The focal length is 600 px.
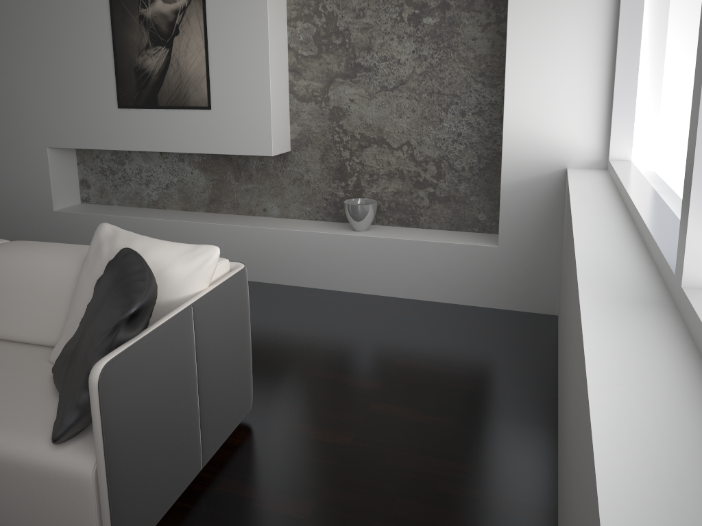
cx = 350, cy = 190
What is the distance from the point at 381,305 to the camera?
145 inches

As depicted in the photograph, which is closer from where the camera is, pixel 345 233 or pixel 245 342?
pixel 245 342

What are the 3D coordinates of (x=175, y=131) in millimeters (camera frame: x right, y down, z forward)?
(-1195, -401, 4116)

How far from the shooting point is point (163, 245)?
7.11 feet

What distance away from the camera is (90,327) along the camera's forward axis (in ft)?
6.10

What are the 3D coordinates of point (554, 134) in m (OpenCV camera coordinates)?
(1.12, -0.31, 3.34)

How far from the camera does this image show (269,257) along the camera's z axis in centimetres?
406

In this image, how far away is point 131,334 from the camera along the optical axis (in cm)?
171

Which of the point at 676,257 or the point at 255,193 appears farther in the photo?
the point at 255,193

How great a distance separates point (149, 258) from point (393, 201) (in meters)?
2.13

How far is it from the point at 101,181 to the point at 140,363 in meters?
3.38

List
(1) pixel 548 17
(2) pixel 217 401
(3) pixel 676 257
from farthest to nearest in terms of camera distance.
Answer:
(1) pixel 548 17
(2) pixel 217 401
(3) pixel 676 257

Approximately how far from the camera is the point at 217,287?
2.13 metres

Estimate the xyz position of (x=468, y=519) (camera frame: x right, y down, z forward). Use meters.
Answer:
(0.37, 1.05, 1.92)

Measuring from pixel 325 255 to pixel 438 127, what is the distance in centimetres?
110

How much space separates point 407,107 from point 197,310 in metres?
2.25

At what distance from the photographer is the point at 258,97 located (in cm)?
387

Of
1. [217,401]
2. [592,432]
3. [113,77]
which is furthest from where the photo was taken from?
[113,77]

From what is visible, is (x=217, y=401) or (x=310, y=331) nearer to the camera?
(x=217, y=401)

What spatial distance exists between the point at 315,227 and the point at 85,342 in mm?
2298

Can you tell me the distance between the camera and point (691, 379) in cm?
105

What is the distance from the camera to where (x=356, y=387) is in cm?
272

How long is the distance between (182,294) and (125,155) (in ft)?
9.39
